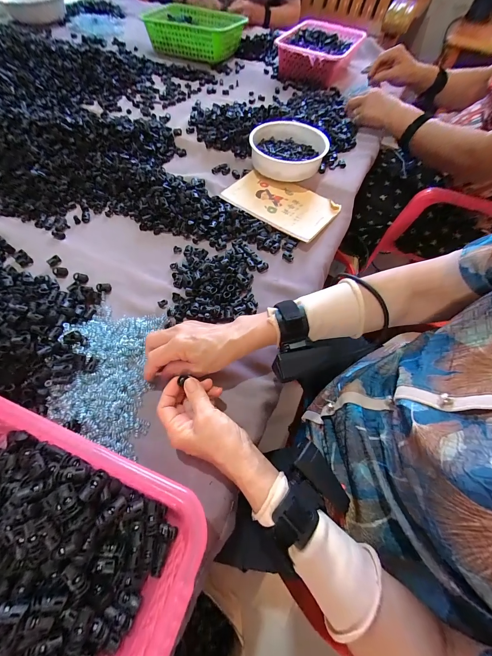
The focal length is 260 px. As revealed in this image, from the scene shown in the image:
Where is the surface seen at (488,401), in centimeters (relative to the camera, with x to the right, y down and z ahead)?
(18.0, 5.5, 19.9)

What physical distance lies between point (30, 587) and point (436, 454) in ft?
1.135

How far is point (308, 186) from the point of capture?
558 mm

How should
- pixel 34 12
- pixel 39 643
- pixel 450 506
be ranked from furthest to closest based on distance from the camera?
pixel 34 12, pixel 39 643, pixel 450 506

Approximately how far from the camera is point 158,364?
0.305m

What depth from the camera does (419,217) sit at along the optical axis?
71.3 centimetres

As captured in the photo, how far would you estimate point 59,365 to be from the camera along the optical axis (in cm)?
31.0

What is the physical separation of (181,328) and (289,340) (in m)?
0.134

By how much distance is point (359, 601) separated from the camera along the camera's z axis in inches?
7.99

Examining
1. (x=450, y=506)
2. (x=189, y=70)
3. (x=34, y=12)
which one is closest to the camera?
(x=450, y=506)

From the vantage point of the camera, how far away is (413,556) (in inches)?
9.98

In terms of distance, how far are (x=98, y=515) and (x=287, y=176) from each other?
62.0 cm

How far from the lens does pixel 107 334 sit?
14.12 inches

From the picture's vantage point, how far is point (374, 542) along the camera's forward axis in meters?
0.266

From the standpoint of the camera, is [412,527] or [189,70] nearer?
[412,527]

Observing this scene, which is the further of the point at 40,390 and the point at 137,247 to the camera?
the point at 137,247

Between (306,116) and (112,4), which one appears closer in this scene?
(306,116)

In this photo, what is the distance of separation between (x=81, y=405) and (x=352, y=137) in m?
0.803

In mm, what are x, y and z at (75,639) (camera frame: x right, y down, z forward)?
(-140, 254, 206)

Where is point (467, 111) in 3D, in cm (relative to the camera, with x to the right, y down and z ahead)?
(57.1, -56.2, 69.3)

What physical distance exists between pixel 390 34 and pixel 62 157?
2.039m

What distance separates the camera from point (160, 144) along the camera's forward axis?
23.13 inches

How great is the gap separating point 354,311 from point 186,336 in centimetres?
20.2
